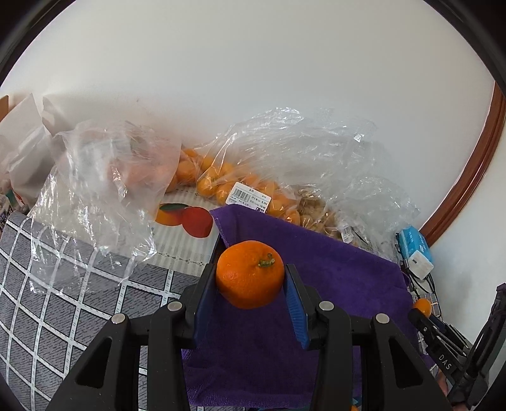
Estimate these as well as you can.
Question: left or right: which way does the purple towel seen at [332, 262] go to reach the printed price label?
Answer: left

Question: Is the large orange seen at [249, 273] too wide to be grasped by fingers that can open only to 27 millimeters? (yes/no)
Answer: yes

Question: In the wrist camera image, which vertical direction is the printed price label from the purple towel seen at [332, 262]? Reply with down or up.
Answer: up

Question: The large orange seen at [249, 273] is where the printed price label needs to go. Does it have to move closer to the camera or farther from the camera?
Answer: closer

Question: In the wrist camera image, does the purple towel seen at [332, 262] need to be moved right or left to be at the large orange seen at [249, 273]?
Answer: left

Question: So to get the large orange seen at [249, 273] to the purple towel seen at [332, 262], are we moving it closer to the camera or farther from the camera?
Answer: farther

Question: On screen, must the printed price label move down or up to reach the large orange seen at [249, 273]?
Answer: down

